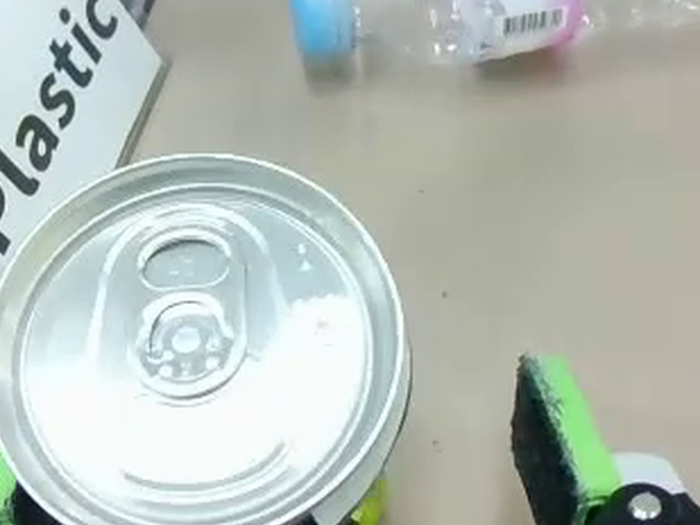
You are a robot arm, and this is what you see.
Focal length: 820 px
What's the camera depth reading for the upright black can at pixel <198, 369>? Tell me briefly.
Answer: The upright black can at pixel <198, 369> sits about 0.100 meters away.
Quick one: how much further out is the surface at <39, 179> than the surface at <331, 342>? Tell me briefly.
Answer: Approximately 0.132 meters.
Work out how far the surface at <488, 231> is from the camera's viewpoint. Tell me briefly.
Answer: Close to 0.256 meters.
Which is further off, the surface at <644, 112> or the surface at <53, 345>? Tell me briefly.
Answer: The more distant is the surface at <644, 112>.
